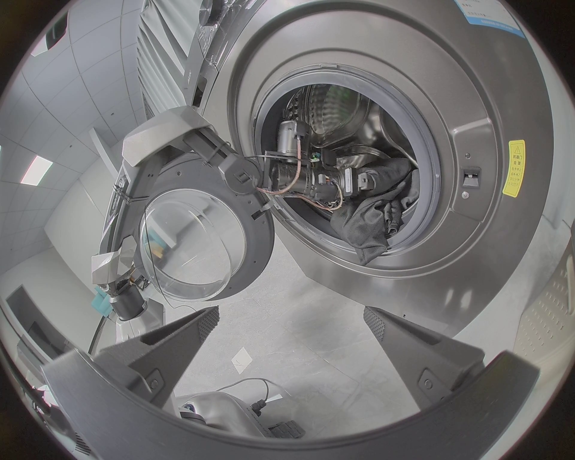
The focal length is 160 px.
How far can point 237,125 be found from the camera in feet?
0.895

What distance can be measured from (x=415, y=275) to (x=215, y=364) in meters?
0.837

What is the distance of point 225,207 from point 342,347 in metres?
0.539

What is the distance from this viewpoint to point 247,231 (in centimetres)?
39.9

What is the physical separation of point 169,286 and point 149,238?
14.8cm

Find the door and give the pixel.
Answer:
(198, 240)

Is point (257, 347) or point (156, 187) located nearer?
point (156, 187)

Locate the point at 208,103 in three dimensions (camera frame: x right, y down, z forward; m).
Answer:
(-0.174, -0.274, 0.257)

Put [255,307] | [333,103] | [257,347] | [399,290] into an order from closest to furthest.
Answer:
[399,290] → [333,103] → [257,347] → [255,307]

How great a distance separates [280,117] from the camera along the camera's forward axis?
0.788 feet

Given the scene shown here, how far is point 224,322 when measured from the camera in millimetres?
727

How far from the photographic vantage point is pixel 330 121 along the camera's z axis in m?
0.408

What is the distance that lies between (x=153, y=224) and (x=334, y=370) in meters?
0.656

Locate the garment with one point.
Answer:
[370,215]

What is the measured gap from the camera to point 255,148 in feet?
0.932

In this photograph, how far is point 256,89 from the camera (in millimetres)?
183

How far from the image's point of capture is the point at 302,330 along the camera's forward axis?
20.44 inches

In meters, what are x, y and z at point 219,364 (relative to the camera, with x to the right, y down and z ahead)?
(-0.309, 0.609, 0.526)

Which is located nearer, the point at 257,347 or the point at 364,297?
the point at 364,297

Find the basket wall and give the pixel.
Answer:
(551, 311)
